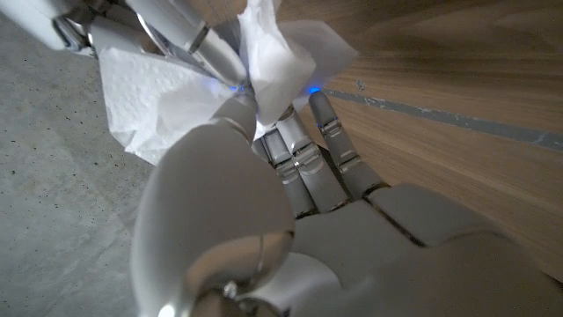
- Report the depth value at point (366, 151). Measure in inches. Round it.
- About 16 inches from the camera.
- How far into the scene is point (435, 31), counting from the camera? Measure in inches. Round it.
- It's about 6 inches away.
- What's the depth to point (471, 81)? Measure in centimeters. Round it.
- Roughly 17 centimeters from the viewpoint.
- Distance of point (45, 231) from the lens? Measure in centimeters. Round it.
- It's 67 centimeters away.
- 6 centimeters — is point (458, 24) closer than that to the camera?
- nope
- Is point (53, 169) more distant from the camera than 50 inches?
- nope
